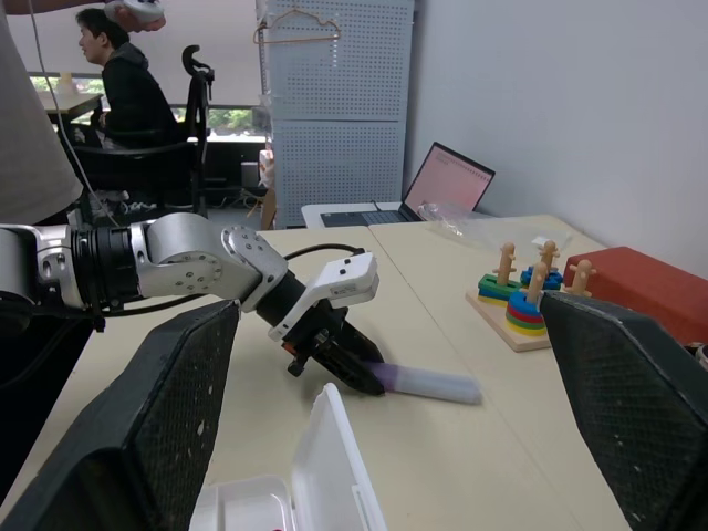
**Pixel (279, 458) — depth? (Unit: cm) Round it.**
Approx. 34cm

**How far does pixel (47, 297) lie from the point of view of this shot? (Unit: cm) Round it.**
Approx. 31cm

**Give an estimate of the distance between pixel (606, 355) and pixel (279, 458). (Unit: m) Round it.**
Approx. 0.31m

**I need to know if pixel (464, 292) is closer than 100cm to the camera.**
Yes

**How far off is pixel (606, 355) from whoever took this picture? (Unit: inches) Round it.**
Approx. 3in

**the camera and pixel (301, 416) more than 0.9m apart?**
No

